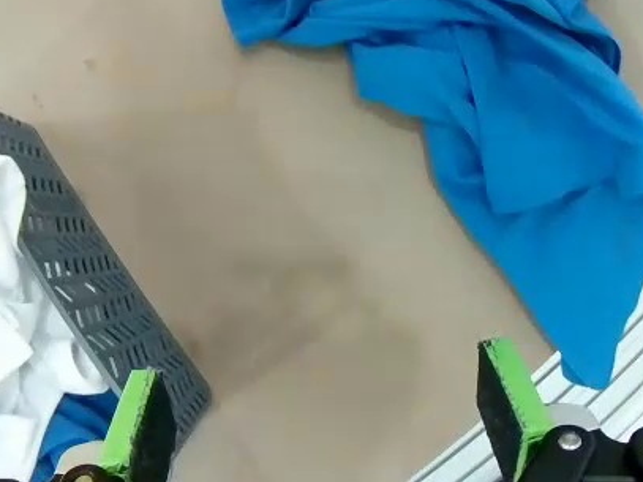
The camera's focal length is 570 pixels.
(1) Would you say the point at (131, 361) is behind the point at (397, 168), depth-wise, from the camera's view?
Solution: No.
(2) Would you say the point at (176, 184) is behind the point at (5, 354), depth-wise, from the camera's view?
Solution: Yes.
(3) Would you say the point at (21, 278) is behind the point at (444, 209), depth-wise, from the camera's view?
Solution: No.
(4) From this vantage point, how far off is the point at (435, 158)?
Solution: 37.2 cm.
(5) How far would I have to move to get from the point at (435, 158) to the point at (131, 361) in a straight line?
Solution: 23.5 cm.
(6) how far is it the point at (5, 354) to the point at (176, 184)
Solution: 18.8 cm.
